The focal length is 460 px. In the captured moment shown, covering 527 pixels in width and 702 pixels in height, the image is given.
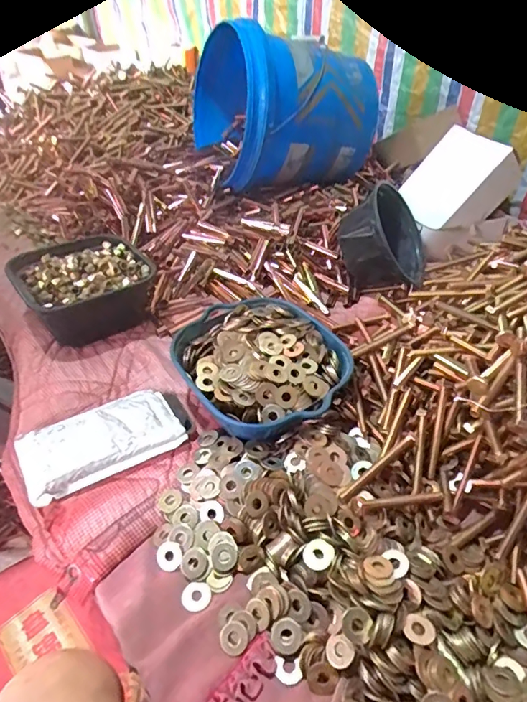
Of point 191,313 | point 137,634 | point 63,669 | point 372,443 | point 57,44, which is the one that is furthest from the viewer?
point 57,44

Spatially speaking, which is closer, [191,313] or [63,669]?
[63,669]

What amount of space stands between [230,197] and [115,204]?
0.207 metres

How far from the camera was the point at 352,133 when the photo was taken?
0.841m

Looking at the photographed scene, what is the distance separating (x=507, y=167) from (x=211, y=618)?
777 millimetres

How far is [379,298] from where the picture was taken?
2.369 feet

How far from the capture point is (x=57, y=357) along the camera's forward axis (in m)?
0.604

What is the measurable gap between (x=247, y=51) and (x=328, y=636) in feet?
2.558

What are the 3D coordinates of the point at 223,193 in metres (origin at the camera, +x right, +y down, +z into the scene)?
(-0.072, -0.286, 0.840)

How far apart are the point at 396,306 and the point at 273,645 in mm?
500

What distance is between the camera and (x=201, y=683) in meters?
0.371

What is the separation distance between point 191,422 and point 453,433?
0.292 m

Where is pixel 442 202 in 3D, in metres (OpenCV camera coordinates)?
(0.301, -0.251, 0.779)

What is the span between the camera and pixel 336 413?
0.546 m

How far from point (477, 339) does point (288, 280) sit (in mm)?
326

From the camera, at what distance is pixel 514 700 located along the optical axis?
34.9 centimetres

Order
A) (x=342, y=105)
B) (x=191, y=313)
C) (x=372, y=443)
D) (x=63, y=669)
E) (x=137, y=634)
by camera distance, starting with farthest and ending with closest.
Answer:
(x=342, y=105) → (x=191, y=313) → (x=372, y=443) → (x=137, y=634) → (x=63, y=669)

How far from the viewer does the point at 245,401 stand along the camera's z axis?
1.610 feet

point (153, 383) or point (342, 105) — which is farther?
point (342, 105)

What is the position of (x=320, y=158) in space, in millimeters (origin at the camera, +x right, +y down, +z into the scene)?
(104, -350, 840)

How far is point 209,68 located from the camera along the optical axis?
34.02 inches

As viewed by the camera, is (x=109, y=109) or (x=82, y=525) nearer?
(x=82, y=525)

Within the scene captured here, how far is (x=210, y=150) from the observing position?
929 millimetres
